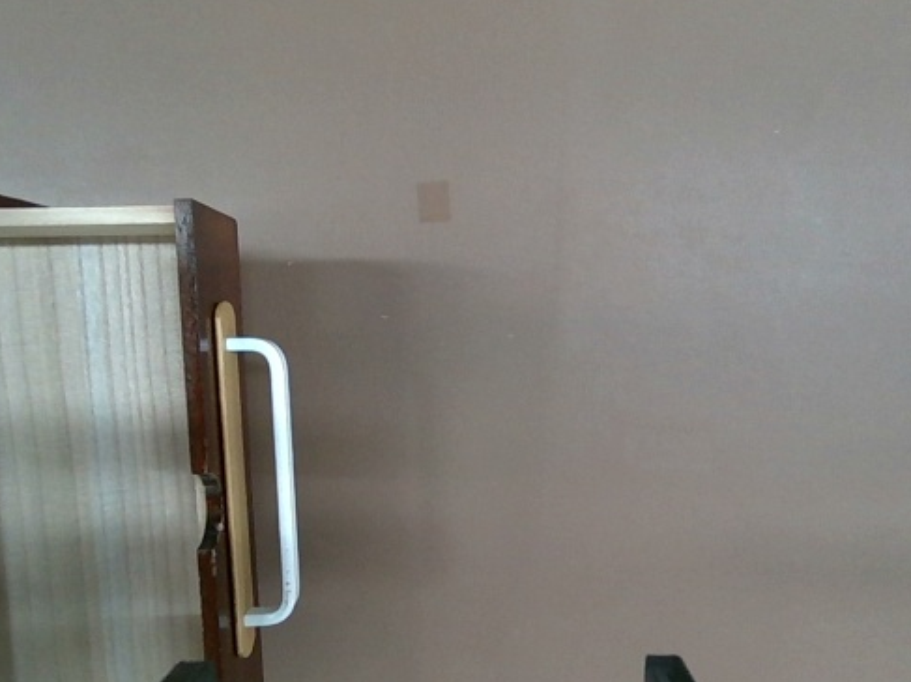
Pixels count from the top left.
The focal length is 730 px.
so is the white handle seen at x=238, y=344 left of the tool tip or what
Yes

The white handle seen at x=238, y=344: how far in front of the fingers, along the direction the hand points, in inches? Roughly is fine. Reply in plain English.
The along-axis distance from the fingertips to the white handle seen at x=238, y=344 works out to 10 inches.

